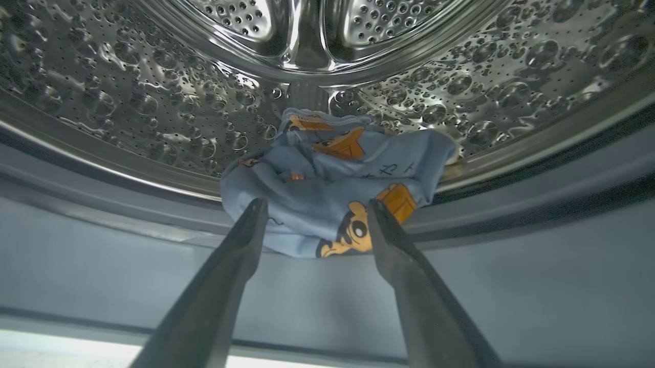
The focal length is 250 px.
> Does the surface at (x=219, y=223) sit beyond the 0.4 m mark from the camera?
no
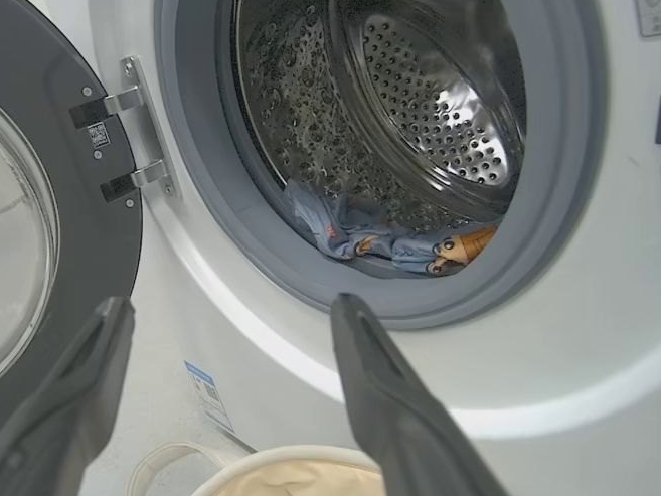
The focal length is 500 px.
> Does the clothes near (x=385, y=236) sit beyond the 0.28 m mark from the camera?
yes
